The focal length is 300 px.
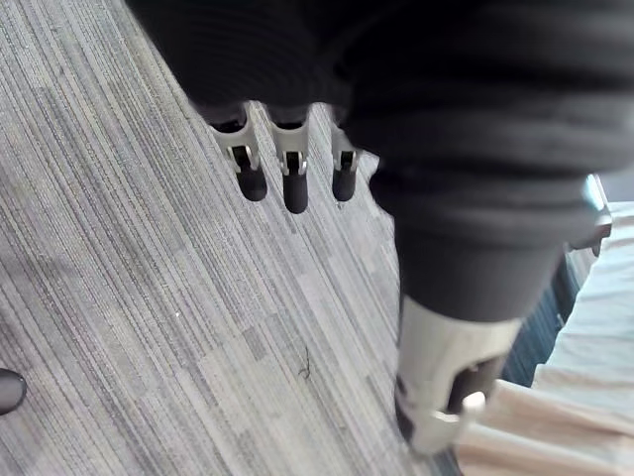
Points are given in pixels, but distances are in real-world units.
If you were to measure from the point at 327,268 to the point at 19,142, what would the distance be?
643 mm

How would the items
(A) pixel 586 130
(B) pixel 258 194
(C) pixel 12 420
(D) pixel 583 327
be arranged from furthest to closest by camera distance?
(D) pixel 583 327
(C) pixel 12 420
(B) pixel 258 194
(A) pixel 586 130

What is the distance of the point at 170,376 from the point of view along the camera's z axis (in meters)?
0.548

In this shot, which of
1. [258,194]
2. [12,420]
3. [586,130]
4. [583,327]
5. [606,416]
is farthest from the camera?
[583,327]

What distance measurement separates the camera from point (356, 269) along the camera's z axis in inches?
34.78

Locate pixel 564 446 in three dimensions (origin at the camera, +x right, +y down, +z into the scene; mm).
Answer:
(445, 371, 553)

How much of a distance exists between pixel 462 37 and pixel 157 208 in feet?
2.119

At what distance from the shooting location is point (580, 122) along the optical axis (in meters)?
0.043

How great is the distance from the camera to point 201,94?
0.276ft

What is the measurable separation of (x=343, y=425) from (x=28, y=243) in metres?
0.738

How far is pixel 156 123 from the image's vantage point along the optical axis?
0.612 m

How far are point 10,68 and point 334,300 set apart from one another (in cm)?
77.2

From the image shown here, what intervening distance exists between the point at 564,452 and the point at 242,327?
0.654 metres

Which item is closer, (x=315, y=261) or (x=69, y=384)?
(x=69, y=384)

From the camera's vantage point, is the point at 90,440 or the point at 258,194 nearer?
the point at 258,194

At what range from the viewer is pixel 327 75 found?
61 mm

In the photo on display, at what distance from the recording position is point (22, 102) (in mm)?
486

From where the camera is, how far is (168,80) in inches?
25.39

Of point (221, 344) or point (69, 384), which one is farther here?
point (221, 344)

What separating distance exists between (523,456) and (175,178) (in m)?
0.872

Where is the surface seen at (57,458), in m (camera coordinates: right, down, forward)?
(-0.395, 0.313, 0.437)

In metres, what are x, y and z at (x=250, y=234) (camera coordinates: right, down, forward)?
(-0.174, -0.029, 0.695)

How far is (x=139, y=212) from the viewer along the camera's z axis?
565 mm
